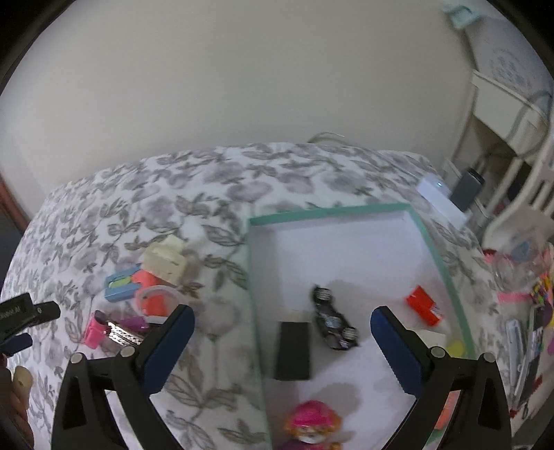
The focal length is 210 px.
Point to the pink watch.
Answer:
(93, 330)

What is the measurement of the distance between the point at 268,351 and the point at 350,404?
0.10 metres

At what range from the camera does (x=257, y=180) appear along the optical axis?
1.109ft

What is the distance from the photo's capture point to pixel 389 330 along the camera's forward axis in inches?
3.33

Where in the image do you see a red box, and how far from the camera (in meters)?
(424,306), 0.186 meters

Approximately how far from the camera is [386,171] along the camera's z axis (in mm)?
359

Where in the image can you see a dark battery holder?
(294, 352)

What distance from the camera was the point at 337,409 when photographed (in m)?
0.15

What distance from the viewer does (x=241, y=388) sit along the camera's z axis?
170mm

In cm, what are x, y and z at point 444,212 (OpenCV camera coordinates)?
(28.6, -5.5, 29.1)

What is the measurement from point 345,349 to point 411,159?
43.0 cm

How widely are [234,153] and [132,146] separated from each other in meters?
0.30

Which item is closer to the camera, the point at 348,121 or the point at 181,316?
the point at 181,316

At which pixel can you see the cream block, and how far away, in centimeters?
[164, 260], 21.6 centimeters

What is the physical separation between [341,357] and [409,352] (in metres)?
0.14

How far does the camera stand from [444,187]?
0.965 feet

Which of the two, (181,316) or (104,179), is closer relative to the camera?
(181,316)

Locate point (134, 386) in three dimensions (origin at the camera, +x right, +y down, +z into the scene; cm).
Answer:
(-4.8, 4.7, 4.6)

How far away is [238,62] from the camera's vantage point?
0.30 metres

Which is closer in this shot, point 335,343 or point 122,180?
point 335,343

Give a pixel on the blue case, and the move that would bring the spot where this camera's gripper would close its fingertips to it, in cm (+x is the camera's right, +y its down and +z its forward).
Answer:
(121, 285), offset (-20.7, 1.7, 8.6)

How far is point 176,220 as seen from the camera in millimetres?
296
